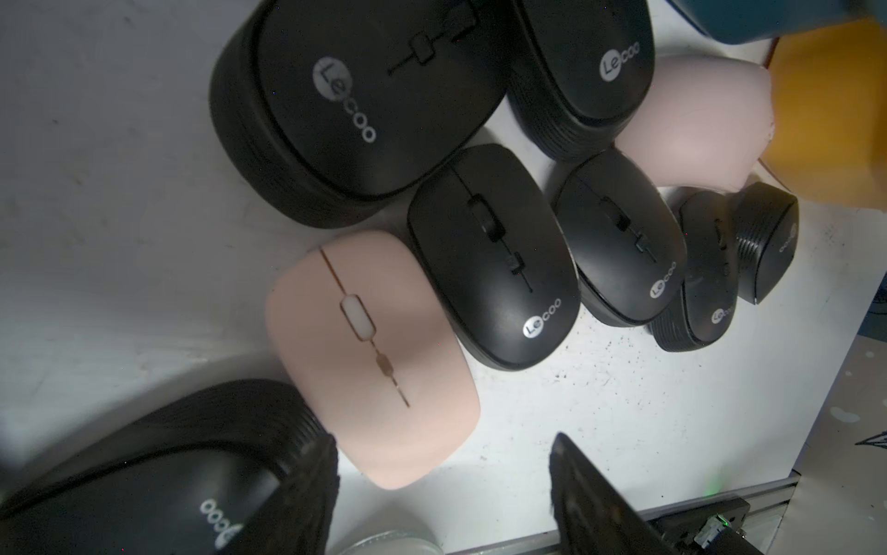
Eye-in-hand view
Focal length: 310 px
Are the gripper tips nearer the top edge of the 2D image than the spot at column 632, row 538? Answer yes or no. Yes.
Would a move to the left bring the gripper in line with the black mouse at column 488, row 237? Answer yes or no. no
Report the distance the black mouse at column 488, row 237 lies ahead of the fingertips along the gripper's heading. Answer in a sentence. Along where the gripper points, the separation between its tips and the black mouse at column 488, row 237 is 47 mm.
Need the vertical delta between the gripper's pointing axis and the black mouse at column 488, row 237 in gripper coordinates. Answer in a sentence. The up/down offset of the black mouse at column 488, row 237 from the tool axis, in the gripper's own frame, is 46 mm up.
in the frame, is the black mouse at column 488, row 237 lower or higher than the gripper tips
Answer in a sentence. The black mouse at column 488, row 237 is higher in the frame.
